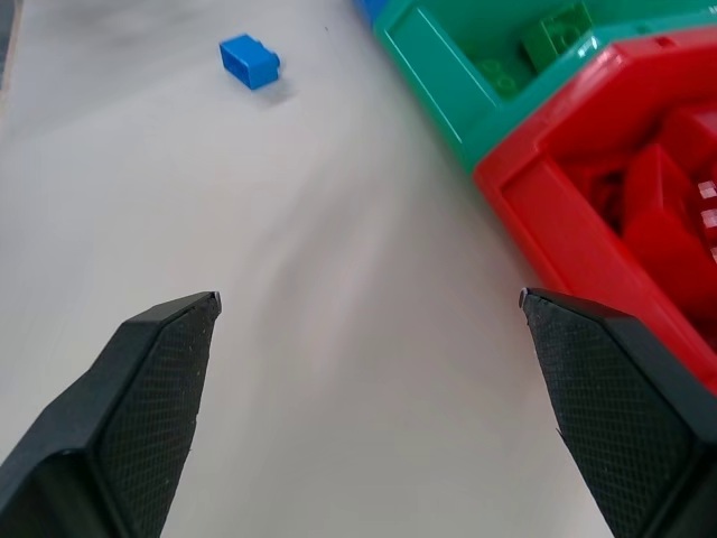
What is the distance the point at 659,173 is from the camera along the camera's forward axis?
0.155 m

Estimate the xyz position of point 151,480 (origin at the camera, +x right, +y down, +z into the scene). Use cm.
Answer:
(-3.0, 3.2, 6.6)

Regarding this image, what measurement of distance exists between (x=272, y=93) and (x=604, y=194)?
19.5 cm

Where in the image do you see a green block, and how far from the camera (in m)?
[557, 33], 0.255 m

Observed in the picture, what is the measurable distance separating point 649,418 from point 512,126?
150 mm

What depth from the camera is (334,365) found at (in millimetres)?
176

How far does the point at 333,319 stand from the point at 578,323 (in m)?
0.119

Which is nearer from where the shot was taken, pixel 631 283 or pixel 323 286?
pixel 631 283

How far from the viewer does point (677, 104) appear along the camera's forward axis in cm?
17.9

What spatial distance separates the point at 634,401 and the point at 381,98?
24.1 cm

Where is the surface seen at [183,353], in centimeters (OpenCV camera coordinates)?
(-3.0, 1.5, 7.9)

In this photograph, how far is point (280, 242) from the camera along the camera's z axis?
210 mm

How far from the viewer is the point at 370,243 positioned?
8.28 inches

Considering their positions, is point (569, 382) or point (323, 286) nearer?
point (569, 382)

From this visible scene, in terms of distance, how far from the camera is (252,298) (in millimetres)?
192

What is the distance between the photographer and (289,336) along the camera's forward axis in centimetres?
18.3

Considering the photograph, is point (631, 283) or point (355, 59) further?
point (355, 59)

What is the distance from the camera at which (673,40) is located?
162mm
